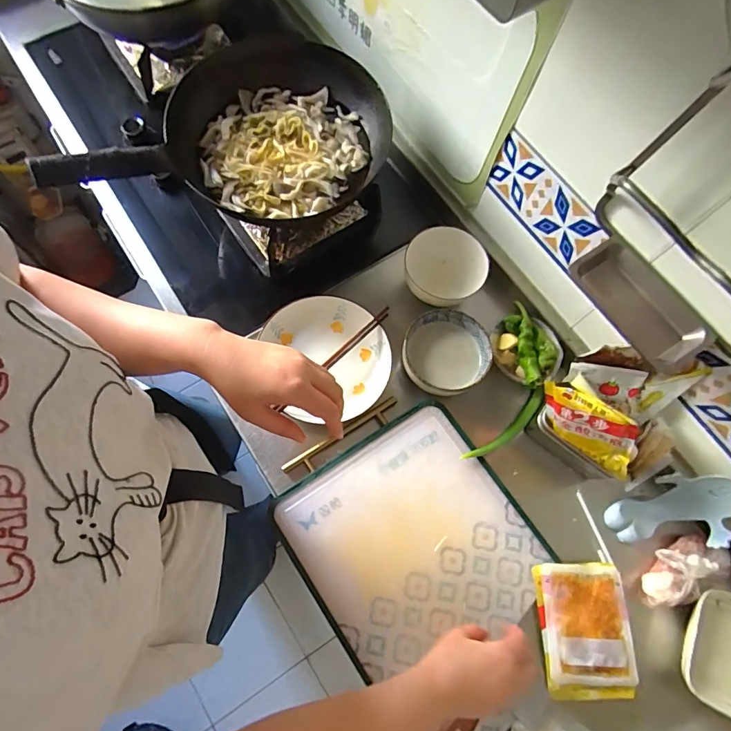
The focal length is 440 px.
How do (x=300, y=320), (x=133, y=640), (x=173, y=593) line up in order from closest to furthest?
(x=133, y=640) → (x=173, y=593) → (x=300, y=320)

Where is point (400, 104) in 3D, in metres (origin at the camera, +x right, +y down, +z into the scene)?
(0.051, -0.425, 0.774)

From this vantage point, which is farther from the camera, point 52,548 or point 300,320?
point 300,320

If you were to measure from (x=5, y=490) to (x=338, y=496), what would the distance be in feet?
1.442

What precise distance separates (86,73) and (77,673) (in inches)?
42.78

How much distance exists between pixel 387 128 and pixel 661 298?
1.449 feet

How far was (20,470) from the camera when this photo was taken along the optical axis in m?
0.207

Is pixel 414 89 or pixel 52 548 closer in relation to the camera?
pixel 52 548

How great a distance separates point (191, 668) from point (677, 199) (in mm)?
680

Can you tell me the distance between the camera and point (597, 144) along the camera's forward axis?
2.517ft

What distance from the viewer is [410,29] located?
26.55 inches

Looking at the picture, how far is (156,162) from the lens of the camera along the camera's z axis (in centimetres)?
58.6

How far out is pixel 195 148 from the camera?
2.200 ft

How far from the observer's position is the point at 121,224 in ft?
2.597

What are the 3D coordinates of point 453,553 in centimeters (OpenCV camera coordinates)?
(11.5, 25.7, 58.0)

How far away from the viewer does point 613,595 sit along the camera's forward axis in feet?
1.872

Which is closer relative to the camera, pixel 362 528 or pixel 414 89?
pixel 362 528

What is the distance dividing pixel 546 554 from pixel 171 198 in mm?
827

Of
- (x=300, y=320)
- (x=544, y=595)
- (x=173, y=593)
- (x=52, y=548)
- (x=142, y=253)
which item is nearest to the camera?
(x=52, y=548)

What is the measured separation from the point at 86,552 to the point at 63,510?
0.026 m

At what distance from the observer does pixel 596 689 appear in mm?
528

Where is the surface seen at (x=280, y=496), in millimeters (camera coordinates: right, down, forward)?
(-122, 188, 591)

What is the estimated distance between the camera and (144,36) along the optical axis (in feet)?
2.501
